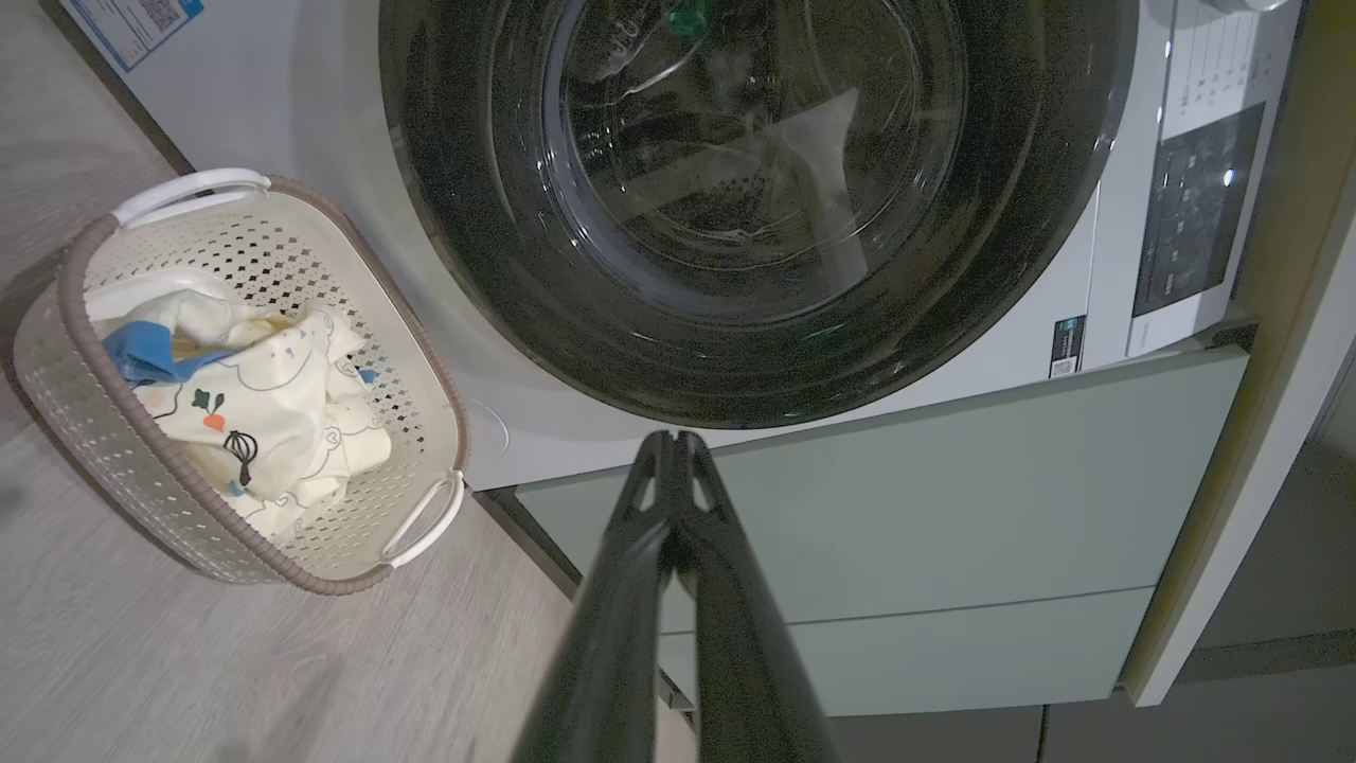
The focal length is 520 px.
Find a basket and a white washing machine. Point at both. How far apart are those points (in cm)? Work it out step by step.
Basket: at (261, 234), depth ≈ 41.2 cm
White washing machine: at (746, 220), depth ≈ 43.7 cm
Difference in the image plane ≈ 39.3 cm
Depth difference = 43.7 - 41.2 = 2.5 cm
Total distance = √(difference in the image plane² + depth difference²) = √(39.3² + 2.5²) = 39.4 cm
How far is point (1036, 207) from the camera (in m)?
0.34
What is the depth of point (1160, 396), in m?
0.46
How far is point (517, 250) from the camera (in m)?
0.42
